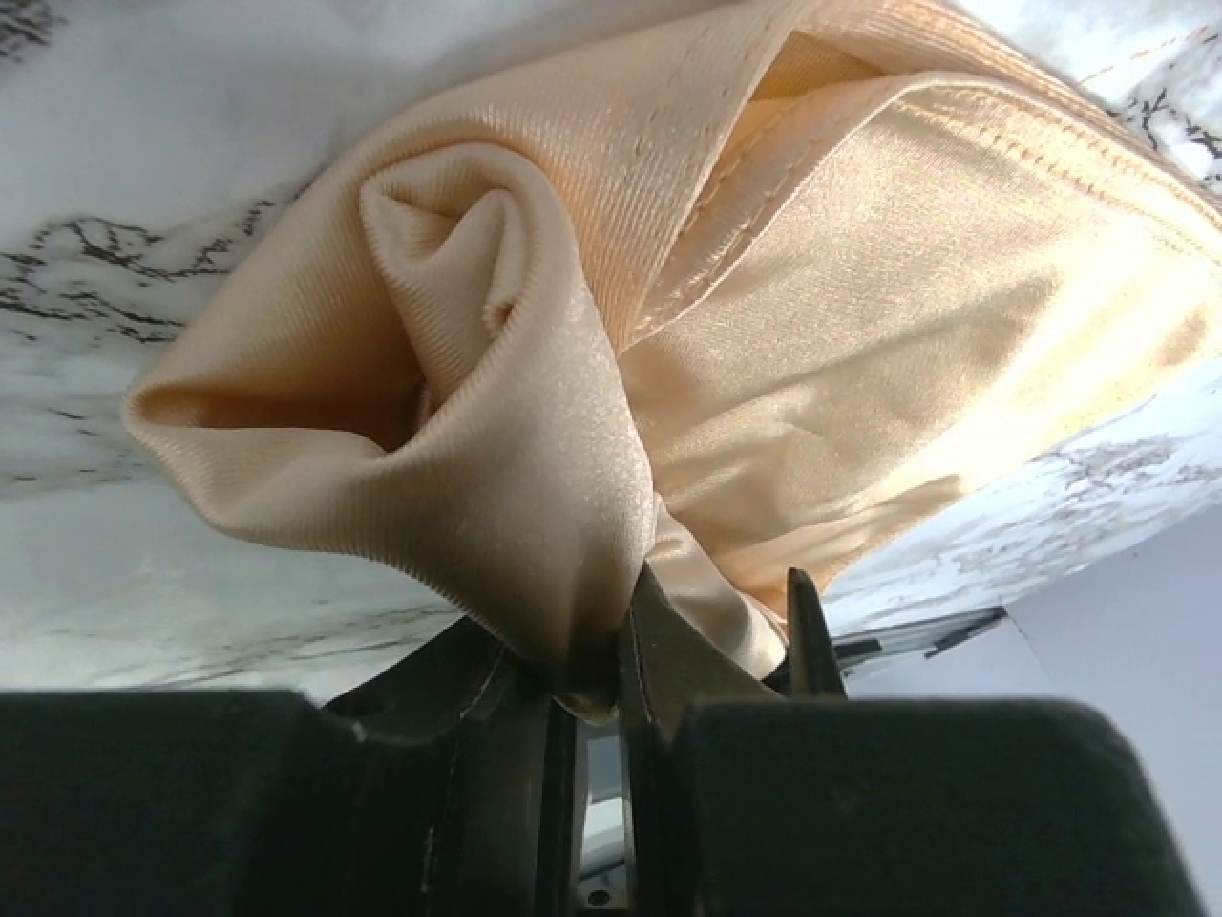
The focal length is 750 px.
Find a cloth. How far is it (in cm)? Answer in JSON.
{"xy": [711, 295], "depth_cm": 10.7}
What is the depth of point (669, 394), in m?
0.126
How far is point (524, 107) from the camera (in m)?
0.070
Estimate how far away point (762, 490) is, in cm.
17.2
